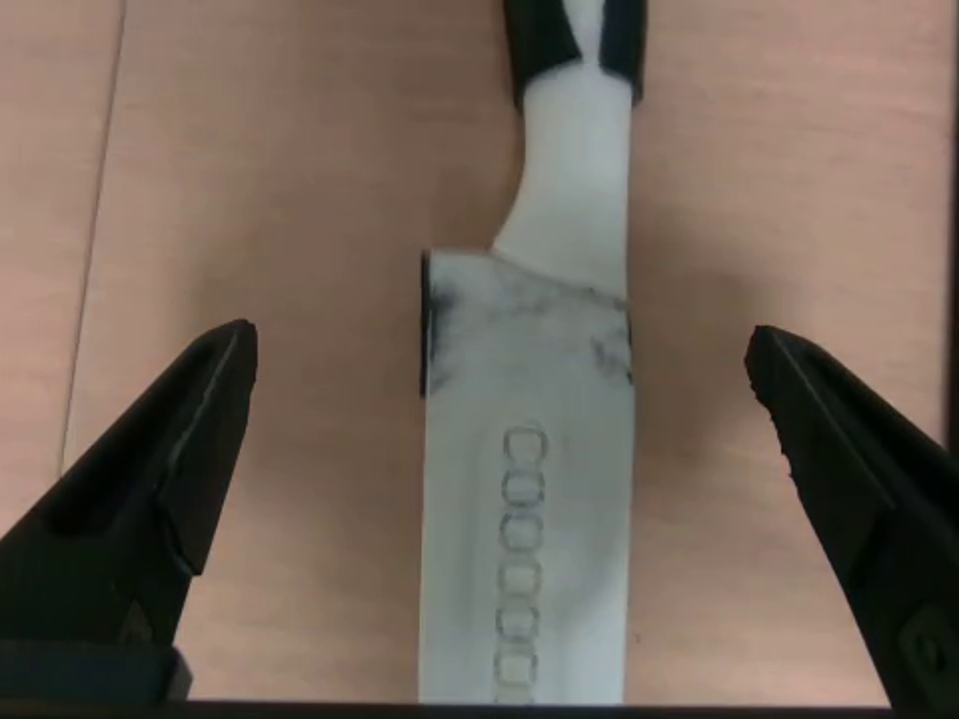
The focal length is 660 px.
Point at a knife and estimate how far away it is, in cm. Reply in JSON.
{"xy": [526, 326], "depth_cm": 13.8}
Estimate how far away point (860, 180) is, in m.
0.167
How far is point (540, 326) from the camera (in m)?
0.138
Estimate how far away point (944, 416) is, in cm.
16.1
